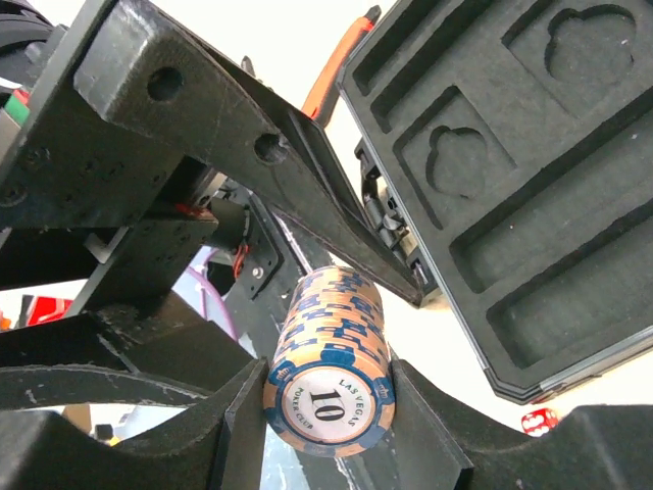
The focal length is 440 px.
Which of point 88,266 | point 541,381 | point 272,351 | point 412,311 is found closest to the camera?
point 88,266

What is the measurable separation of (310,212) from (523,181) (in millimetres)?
189

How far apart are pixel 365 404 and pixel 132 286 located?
9.7 centimetres

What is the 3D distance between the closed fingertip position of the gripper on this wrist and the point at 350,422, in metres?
0.021

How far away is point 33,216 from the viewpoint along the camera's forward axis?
110 mm

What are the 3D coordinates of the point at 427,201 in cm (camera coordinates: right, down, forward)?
(7.6, -3.2, 33.2)

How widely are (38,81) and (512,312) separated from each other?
0.266 meters

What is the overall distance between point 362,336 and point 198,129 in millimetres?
76

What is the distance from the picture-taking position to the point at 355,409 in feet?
0.429

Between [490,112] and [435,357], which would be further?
[435,357]

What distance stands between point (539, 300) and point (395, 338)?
142 millimetres

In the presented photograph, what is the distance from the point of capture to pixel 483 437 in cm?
7.1

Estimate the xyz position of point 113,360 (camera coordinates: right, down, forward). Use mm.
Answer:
(-66, 36, 139)

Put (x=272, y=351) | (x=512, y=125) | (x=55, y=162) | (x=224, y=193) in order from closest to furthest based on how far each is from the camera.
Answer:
(x=55, y=162) → (x=512, y=125) → (x=272, y=351) → (x=224, y=193)

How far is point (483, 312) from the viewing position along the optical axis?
272 millimetres

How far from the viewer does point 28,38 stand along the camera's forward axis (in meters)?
0.138

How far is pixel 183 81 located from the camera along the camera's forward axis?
0.094 m

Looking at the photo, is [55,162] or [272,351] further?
[272,351]

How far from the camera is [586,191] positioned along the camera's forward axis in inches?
10.21

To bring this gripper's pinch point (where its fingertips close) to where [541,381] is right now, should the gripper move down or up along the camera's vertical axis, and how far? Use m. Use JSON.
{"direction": "down", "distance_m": 0.037}

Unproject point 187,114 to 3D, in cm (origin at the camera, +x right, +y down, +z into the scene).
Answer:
(-3.1, -2.9, 10.0)

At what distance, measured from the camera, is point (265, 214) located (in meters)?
0.547

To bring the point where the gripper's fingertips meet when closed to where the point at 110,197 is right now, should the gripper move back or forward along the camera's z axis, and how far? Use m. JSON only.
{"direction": "back", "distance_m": 0.020}

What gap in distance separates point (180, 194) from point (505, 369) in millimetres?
204

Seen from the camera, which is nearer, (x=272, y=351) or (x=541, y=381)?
(x=541, y=381)

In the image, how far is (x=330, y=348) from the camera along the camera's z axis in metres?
0.126

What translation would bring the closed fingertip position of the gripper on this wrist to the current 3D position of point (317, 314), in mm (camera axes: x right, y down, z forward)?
(-4, -15, 1)
